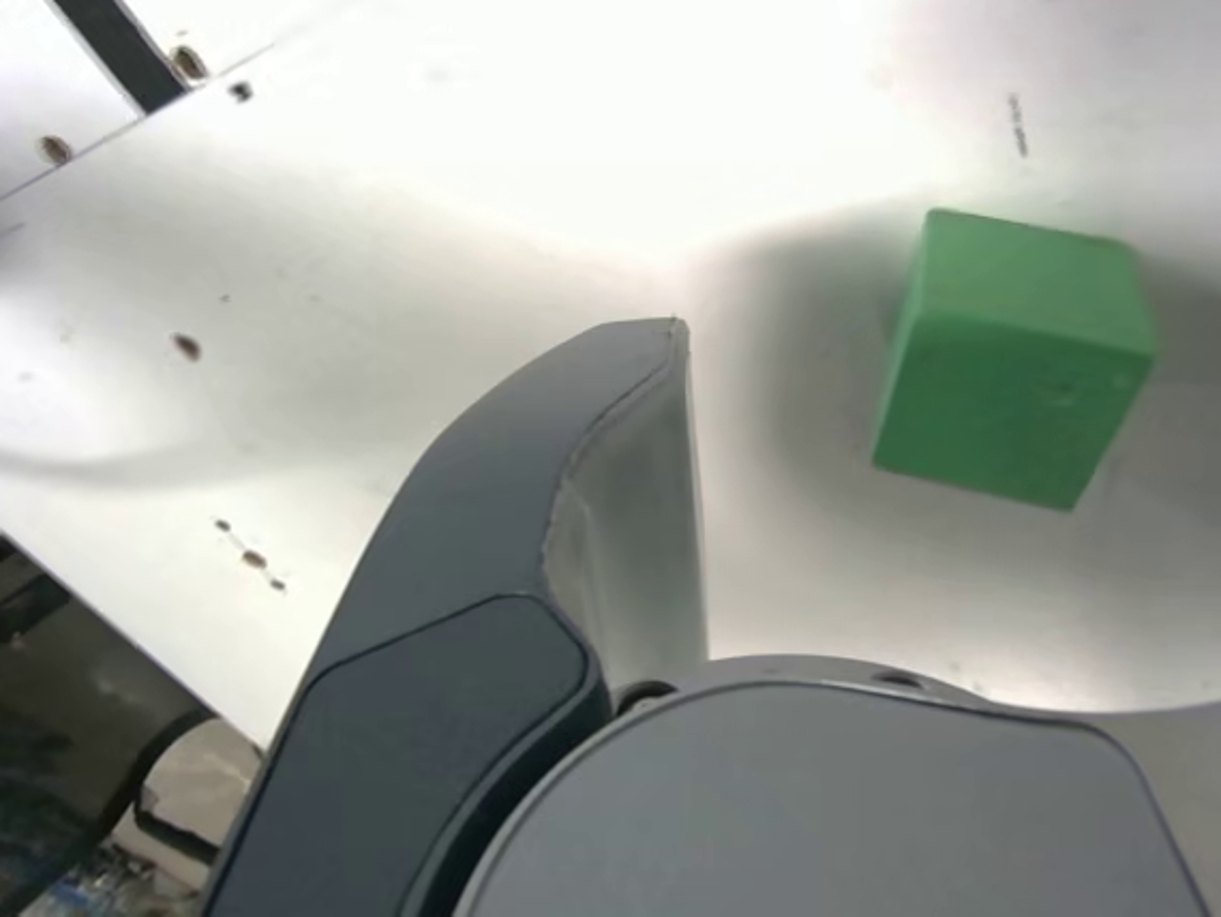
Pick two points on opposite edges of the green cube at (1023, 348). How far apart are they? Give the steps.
True size: about 5.3 cm
Edge pixels: (990, 492), (1052, 230)
Size in the image = sqrt((1052 - 990)^2 + (492 - 230)^2) = 269 px
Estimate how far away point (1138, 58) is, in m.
0.145
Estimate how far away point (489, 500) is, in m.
0.089
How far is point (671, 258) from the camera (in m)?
0.199
